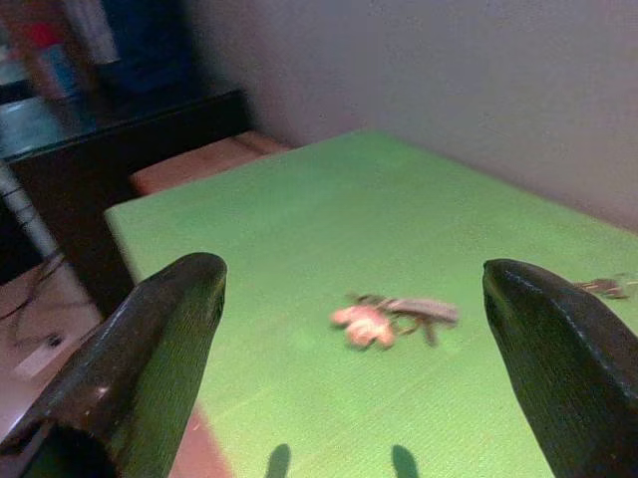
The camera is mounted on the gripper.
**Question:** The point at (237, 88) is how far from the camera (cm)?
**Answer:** 94.9 cm.

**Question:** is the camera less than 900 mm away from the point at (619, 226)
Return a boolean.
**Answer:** true

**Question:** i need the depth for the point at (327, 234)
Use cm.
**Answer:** 46.1 cm.

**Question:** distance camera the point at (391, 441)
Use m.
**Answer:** 0.268 m from the camera.

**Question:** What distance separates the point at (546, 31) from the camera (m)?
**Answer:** 0.421 m or so.

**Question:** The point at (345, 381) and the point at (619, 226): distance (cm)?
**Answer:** Around 36.2 cm.

